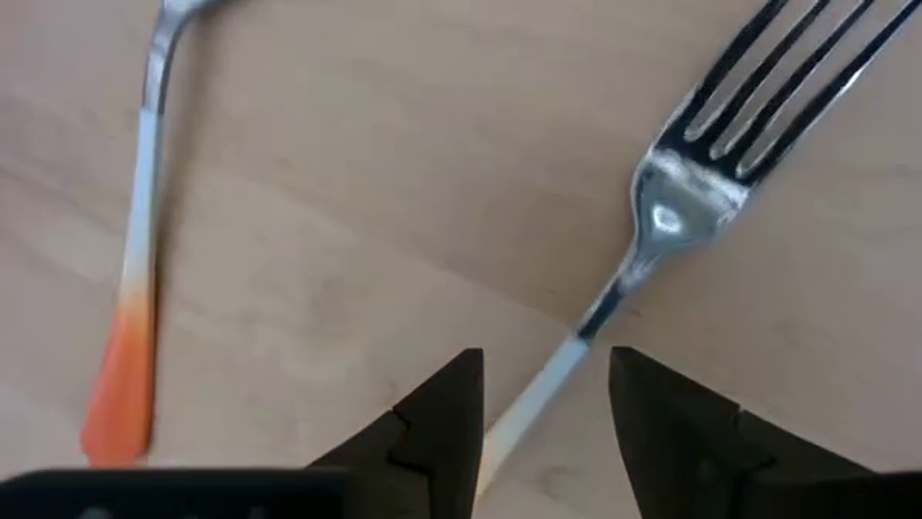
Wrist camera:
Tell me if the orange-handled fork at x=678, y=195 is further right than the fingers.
Yep.

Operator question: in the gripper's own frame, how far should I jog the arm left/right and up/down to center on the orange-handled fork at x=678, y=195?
1.2 inches right; 1.3 inches up.

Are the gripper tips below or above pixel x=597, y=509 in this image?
Above.

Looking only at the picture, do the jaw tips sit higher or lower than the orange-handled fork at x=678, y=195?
Lower.

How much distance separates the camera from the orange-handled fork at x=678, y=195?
Around 4.5 inches.

